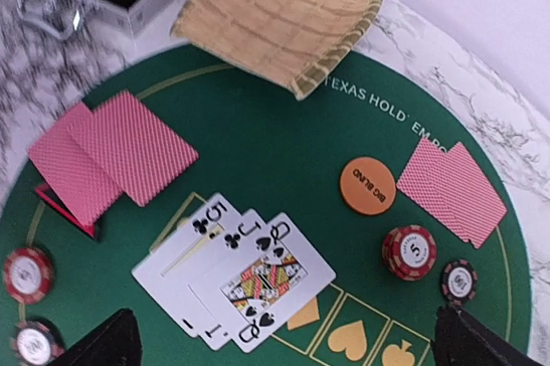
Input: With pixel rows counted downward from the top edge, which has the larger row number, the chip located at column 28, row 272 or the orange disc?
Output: the chip
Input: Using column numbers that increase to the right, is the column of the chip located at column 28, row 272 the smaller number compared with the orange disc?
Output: yes
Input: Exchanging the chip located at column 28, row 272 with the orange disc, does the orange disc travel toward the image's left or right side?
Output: left
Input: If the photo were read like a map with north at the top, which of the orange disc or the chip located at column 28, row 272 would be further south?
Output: the chip
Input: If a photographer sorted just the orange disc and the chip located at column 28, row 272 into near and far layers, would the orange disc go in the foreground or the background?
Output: the background
